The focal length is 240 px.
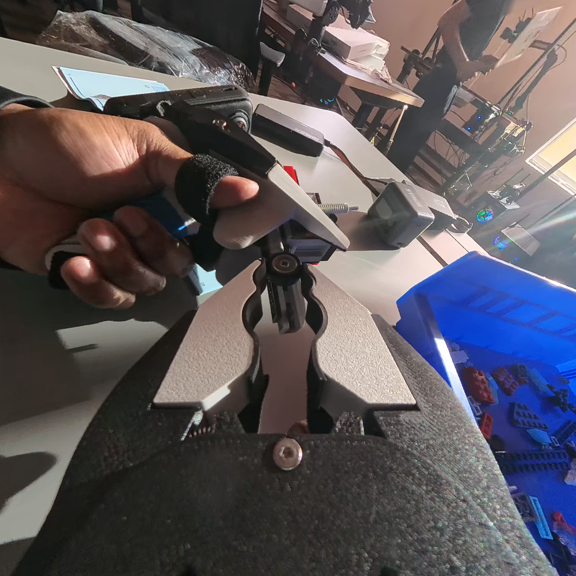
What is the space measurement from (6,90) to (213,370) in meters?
0.17

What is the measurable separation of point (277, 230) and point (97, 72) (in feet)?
1.30

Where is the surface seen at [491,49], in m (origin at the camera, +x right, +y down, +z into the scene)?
(1.514, -1.773, 1.795)

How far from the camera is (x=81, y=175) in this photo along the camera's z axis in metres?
0.12

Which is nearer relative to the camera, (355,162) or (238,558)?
(238,558)

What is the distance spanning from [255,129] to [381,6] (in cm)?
443.1

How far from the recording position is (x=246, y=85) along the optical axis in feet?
3.01

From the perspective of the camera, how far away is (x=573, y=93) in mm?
2288

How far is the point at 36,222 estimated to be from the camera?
4.83 inches

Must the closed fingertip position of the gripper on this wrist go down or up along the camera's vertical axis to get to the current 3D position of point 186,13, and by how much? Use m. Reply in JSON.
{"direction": "up", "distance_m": 1.028}

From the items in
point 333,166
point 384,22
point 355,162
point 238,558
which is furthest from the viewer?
point 384,22

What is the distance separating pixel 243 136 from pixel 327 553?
165mm

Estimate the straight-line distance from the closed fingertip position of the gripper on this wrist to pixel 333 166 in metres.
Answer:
0.36

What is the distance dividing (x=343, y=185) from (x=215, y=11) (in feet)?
3.56

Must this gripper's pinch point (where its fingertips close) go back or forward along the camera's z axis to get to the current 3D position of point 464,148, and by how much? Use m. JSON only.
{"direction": "forward", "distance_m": 2.048}

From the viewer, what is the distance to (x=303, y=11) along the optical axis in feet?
3.79

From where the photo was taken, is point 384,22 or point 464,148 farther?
point 384,22

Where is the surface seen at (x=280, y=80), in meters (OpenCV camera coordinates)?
(-0.111, -2.904, 3.388)

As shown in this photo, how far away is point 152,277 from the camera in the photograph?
0.15 meters

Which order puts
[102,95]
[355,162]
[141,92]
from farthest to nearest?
[355,162] → [141,92] → [102,95]

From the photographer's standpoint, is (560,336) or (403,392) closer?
(403,392)

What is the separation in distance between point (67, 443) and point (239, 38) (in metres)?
1.37

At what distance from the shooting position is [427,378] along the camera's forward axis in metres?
0.07

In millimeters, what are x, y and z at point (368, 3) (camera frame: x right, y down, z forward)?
(317, -1120, 951)

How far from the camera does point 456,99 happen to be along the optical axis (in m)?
1.99

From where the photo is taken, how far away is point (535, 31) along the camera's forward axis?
170.4 cm

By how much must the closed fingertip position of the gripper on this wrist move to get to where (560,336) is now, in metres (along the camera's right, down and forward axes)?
(0.309, 0.070, 0.120)
